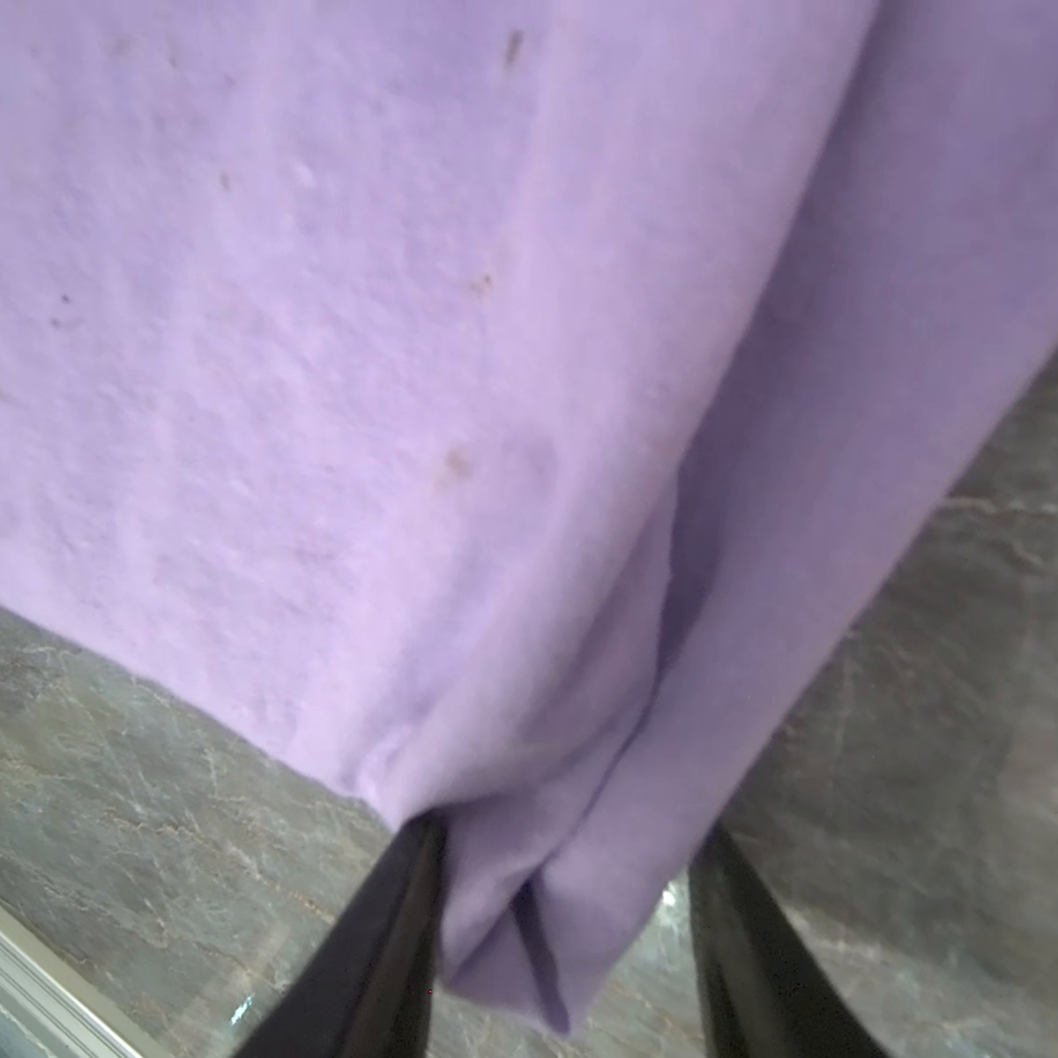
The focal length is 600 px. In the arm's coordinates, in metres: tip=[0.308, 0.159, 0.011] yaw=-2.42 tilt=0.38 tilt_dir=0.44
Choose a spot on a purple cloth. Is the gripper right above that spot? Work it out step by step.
Purple cloth: at (525, 924)
Spot straight below the gripper: (563, 854)
Offset right in the picture ≈ -0.004 m
Offset up in the picture ≈ -0.008 m
Picture right, in the arm's axes = (cos(yaw), sin(yaw)) = (cos(-2.42), sin(-2.42)) = (-0.751, -0.661)
Picture up, in the arm's axes = (-sin(yaw), cos(yaw)) = (0.661, -0.751)
Move = offset right × picture right + offset up × picture up = -0.004 × (-0.751, -0.661) + (-0.008) × (0.661, -0.751) = (-0.002, 0.009) m
New position = tip + move = (0.308, 0.159) + (-0.002, 0.009) = (0.306, 0.168) m
Distance to move = √((-0.002)² + 0.009²) = 0.009 m
Lined up (within 0.02 m)? 0.009 < 0.02, so yes
